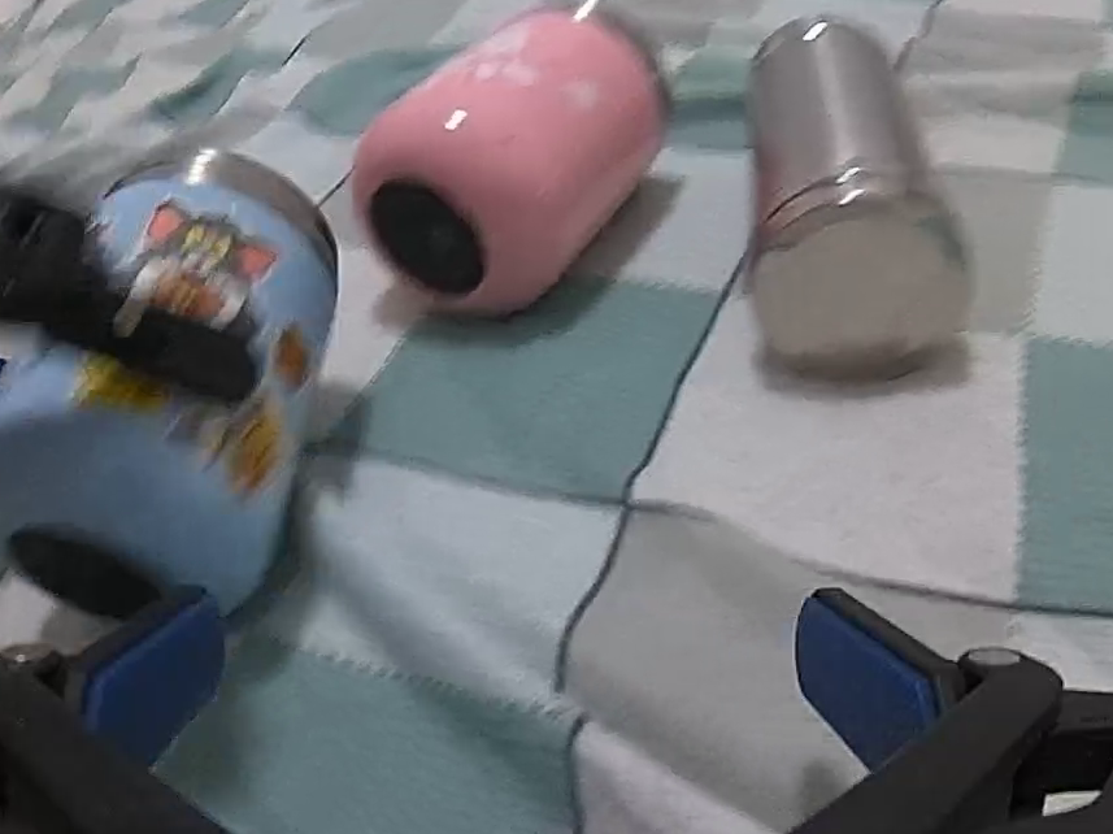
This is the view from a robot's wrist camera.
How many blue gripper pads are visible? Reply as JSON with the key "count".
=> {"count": 2}
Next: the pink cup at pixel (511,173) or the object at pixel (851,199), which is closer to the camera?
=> the object at pixel (851,199)
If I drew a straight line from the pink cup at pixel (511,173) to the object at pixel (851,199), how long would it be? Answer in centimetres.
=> 10.4 cm
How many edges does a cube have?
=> A cube has 12 edges.
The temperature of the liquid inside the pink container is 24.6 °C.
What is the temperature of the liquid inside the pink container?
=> The liquid inside the pink container is at 24.6 °C.
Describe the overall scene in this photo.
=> Several drink containers lie on their sides on a checked cloth, with a slightly blurry look to the picture. The two jaws of a gripper reach in from the bottom corners.
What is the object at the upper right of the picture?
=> A shiny silver metal flask
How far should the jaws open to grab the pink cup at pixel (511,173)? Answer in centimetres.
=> 7.9 cm
